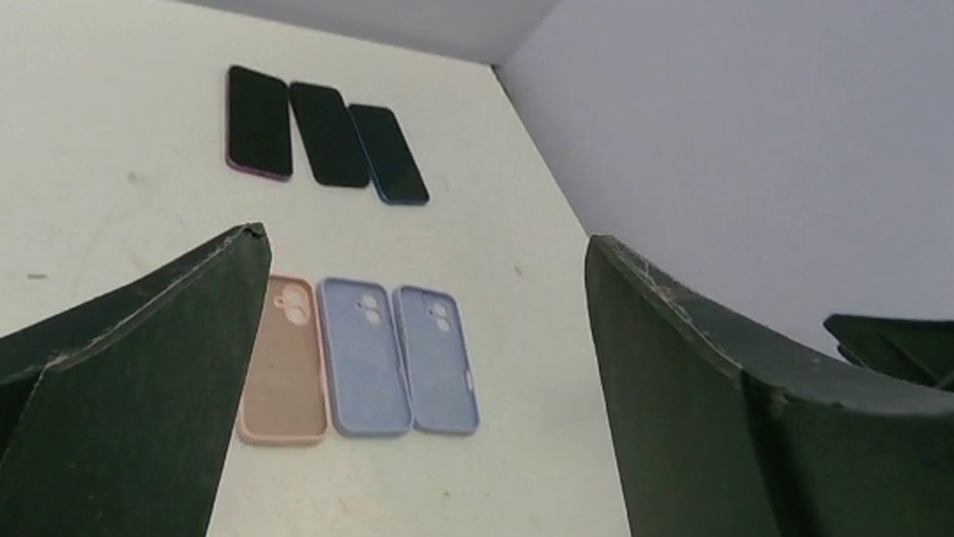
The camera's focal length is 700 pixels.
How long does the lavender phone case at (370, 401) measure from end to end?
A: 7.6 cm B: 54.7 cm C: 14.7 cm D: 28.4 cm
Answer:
C
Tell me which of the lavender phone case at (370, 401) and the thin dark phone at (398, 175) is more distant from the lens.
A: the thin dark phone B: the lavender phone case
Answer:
A
